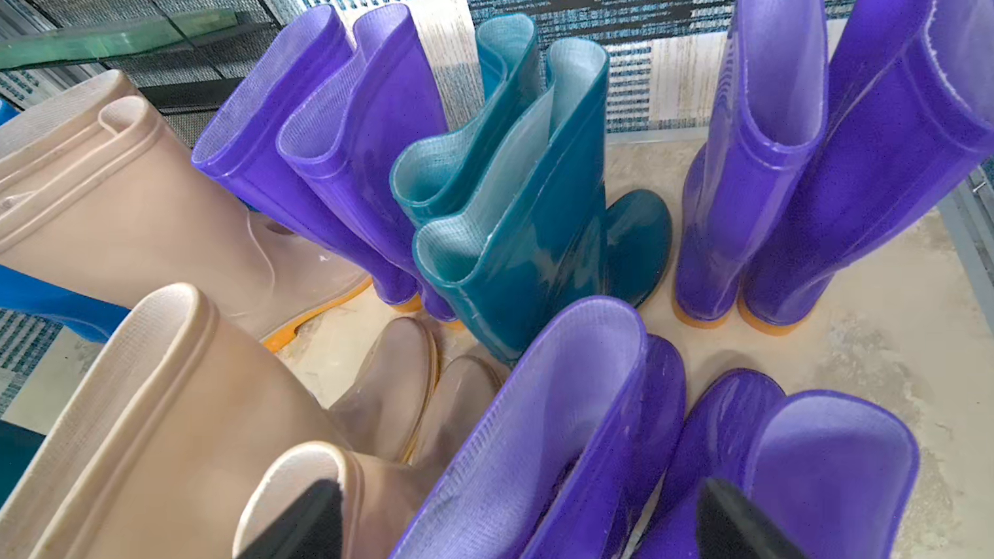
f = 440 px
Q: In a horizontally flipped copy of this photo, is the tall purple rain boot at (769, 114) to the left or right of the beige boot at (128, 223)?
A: left
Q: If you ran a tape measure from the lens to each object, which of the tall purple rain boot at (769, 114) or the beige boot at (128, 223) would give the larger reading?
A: the beige boot
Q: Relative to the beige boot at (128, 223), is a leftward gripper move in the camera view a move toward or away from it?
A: toward
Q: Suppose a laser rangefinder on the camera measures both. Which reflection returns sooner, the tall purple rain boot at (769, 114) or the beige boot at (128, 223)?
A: the tall purple rain boot
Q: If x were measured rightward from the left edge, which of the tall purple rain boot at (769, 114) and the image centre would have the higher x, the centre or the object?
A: the object
